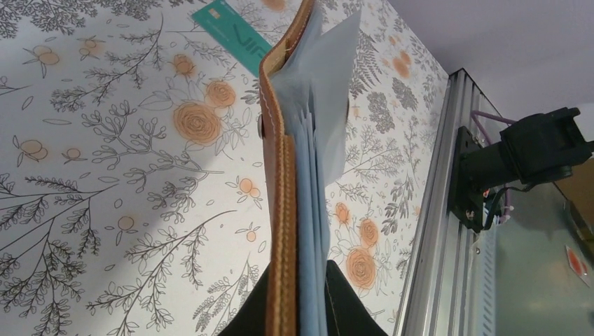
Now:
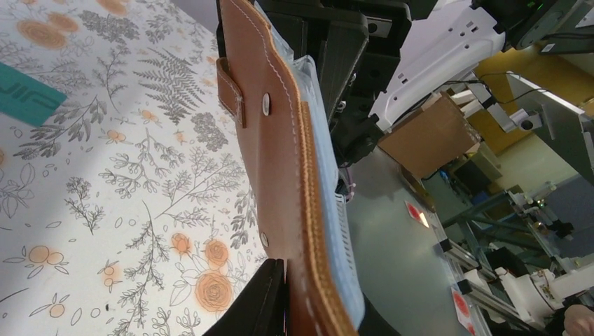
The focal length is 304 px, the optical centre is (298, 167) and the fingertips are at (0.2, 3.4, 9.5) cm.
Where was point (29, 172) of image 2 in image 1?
[248, 115]
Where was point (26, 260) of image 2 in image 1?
[238, 188]
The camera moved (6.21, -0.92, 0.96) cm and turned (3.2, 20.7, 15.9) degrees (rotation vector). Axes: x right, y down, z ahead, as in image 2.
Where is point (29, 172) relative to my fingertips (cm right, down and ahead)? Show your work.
Same point in image 1: (248, 115)
Lens distortion: small
With the camera's turn undone = (248, 115) rotated by (-3.2, -20.7, -15.9) degrees = (112, 161)
Disparity in x = 112 - 29 = 83 px
Pixels from centre = 112 - 298 = -186 px
Depth = (focal length * move right - pixels from centre * move ahead) / disparity = (304 * 6.21 - (-186) * 0.96) / 83 = (1887.84 - (-178.56)) / 83 = 2066.4 / 83 = 24.9 cm
Right of the camera: about -22.3 cm
Down from the camera: about 0.4 cm
From the fingertips = (right, down, depth) - fingertips = (-22.3, 0.4, 24.9) - (0.2, 3.4, 9.5) = (-22.5, -3.0, 15.4) cm
Between the fingers? no
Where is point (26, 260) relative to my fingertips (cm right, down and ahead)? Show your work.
Same point in image 1: (238, 188)
Lens distortion: small
With the camera's turn undone = (238, 188) rotated by (-3.2, -20.7, -15.9) degrees = (122, 245)
Disparity in x = 122 - 26 = 96 px
Pixels from centre = 122 - 298 = -176 px
Depth = (focal length * move right - pixels from centre * move ahead) / disparity = (304 * 6.21 - (-176) * 0.96) / 96 = (1887.84 - (-168.96)) / 96 = 2056.8 / 96 = 21.4 cm
Right of the camera: about -19.3 cm
Down from the camera: about 6.7 cm
From the fingertips = (right, down, depth) - fingertips = (-19.3, 6.7, 21.4) - (0.2, 3.4, 9.5) = (-19.5, 3.3, 11.9) cm
Between the fingers? no
